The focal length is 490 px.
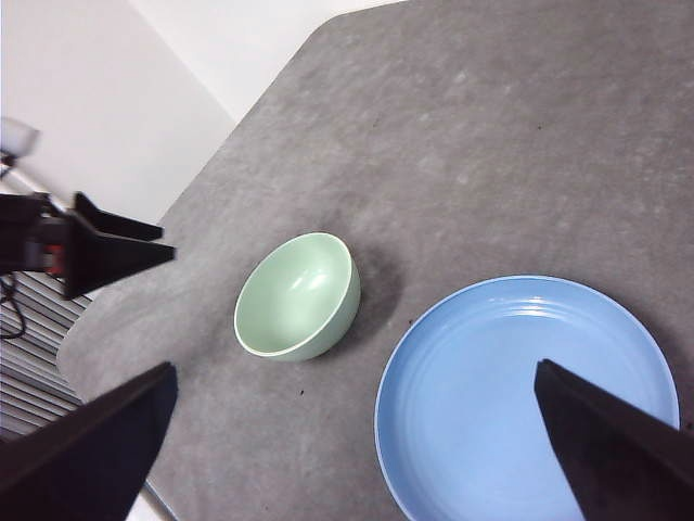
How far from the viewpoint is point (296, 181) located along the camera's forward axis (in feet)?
2.212

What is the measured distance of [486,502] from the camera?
32.0 centimetres

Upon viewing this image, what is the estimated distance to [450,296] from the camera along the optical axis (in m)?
0.395

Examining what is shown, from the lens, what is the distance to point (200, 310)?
2.018 feet

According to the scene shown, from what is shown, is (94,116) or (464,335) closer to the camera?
(464,335)

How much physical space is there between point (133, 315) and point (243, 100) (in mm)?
805

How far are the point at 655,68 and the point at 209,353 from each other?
1.774 feet

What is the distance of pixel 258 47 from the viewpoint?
43.98 inches

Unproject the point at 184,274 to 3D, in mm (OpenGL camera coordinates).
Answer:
(-238, -21, -683)

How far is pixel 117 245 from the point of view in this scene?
382mm

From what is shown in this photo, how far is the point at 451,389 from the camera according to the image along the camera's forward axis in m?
0.373

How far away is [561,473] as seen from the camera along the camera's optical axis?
309mm

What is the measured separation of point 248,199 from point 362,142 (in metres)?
0.190

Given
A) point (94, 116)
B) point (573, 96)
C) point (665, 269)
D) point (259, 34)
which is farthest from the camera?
point (94, 116)

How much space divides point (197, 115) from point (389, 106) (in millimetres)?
898

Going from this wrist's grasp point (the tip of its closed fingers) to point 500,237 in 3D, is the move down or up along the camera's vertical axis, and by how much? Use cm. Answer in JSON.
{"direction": "up", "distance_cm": 4.9}

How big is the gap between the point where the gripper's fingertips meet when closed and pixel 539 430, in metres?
0.255

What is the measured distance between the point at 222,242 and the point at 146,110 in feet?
2.655

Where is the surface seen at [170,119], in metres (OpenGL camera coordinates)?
(-0.506, 0.380, -1.343)

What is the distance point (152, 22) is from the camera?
47.79 inches

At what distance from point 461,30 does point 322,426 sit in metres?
0.550

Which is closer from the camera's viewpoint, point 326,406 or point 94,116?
point 326,406

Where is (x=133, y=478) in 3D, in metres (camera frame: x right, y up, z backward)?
(-0.047, -0.046, -0.104)

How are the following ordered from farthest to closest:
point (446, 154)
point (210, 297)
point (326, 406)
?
point (210, 297) > point (446, 154) > point (326, 406)

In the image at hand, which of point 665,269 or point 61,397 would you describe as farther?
point 61,397

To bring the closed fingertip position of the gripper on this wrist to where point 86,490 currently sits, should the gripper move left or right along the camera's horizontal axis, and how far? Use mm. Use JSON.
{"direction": "left", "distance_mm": 50}

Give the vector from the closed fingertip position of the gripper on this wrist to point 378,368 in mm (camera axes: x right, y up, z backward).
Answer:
(19, -66, -304)
